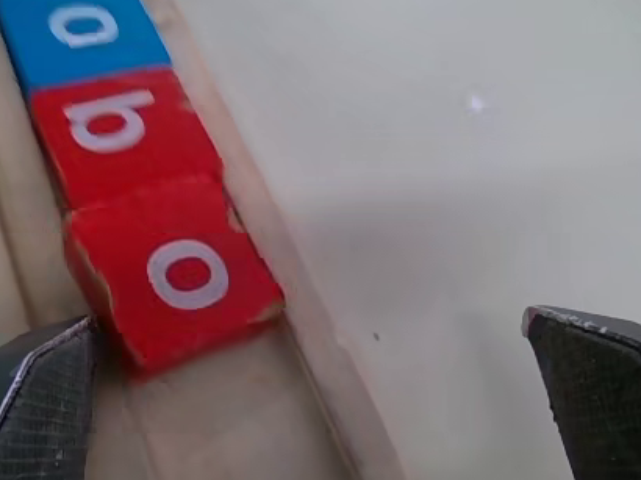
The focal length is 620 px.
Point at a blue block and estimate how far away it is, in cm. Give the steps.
Position in the image: (99, 19)
Edges: (7, 41), (146, 12)
Size in pixels = √((146 − 7)² + (41 − 12)²) = 142 px
True size ≈ 3.1 cm
Distance from the camera = focal length × true size / size in pixels = 620 × 3.1 / 142 = 13.5 cm
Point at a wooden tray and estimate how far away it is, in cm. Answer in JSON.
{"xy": [241, 465], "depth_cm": 10.3}
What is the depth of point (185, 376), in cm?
10.8
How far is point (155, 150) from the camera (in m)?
0.118
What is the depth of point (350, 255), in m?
0.131
